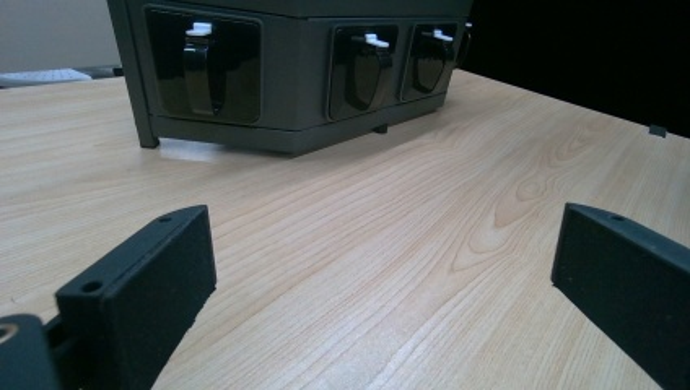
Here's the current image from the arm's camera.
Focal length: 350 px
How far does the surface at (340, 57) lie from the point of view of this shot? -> The range from the camera to the surface at (340, 57) is 31.8 cm.
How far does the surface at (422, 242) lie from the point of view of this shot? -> The range from the camera to the surface at (422, 242) is 25.5 cm.
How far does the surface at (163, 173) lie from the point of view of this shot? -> The range from the camera to the surface at (163, 173) is 29.3 cm.
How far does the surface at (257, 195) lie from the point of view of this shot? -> The range from the camera to the surface at (257, 195) is 28.1 cm.
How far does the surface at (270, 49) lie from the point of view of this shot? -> The range from the camera to the surface at (270, 49) is 28.7 cm.
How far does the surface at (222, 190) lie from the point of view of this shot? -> The range from the camera to the surface at (222, 190) is 28.0 cm.
